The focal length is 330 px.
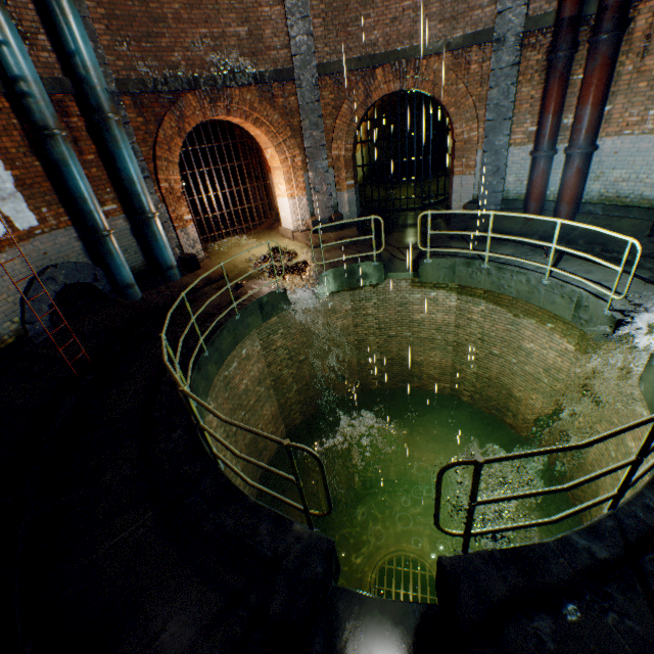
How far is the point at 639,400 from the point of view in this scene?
217 inches

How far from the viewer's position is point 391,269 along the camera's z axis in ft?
31.6

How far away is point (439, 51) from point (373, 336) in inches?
326

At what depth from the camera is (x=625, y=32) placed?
704 cm

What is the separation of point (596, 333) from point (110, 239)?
33.9ft

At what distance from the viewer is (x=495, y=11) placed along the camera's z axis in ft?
27.1

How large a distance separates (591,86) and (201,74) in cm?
948

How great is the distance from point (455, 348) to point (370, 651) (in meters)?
8.57

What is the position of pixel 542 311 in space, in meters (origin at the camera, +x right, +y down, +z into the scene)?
(4.99, -0.37, 7.59)

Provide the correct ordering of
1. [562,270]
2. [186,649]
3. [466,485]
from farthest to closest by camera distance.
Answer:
[466,485], [562,270], [186,649]

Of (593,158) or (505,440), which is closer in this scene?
(593,158)

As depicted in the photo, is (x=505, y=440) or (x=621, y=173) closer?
(x=621, y=173)

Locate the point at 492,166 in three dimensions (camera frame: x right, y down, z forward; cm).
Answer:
(493, -481, 977)

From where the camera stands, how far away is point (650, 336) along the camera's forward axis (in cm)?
555

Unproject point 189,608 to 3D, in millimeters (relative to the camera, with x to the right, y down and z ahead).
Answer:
(-1168, 2393, 2779)

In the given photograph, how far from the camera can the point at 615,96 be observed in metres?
7.55

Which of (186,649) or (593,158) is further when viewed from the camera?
(593,158)

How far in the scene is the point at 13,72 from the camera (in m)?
5.86

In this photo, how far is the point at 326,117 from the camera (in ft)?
33.7

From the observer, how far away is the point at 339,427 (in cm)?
1247

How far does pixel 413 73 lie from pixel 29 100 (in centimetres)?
926

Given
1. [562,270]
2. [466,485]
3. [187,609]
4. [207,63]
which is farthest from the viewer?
[466,485]

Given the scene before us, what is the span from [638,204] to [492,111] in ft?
14.4
